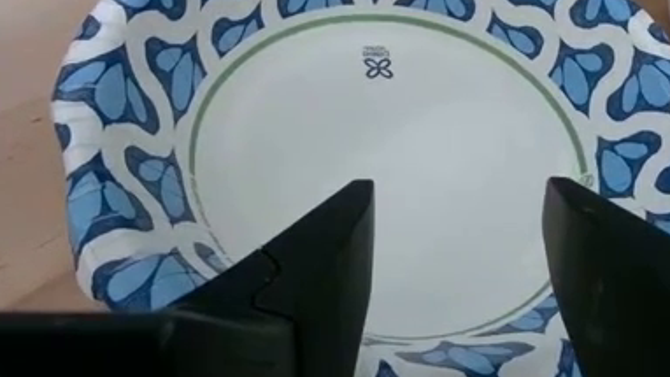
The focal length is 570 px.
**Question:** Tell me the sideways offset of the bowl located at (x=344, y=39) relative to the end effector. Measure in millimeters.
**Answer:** left: 37 mm

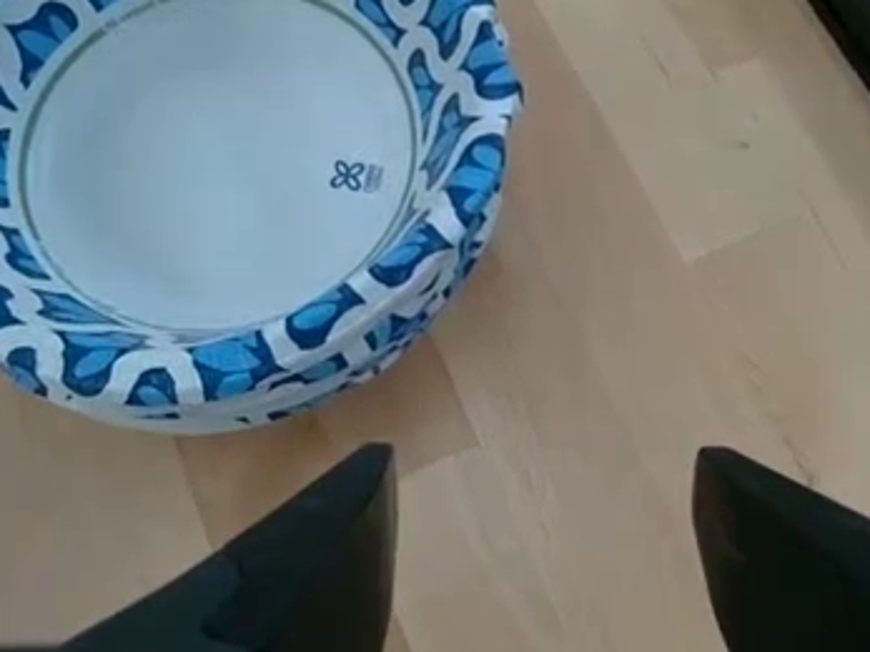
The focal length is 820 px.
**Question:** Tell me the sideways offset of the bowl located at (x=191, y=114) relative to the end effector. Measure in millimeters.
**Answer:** left: 99 mm

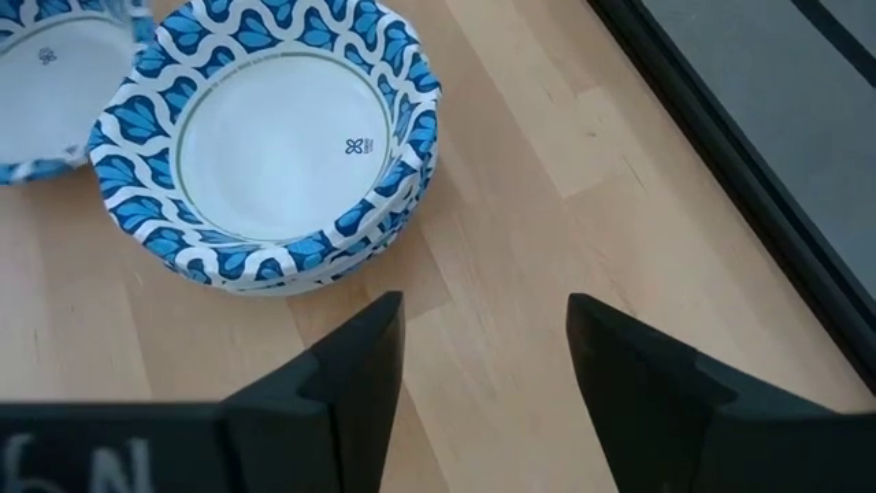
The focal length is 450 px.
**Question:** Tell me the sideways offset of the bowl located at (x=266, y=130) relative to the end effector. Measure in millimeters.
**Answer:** left: 115 mm

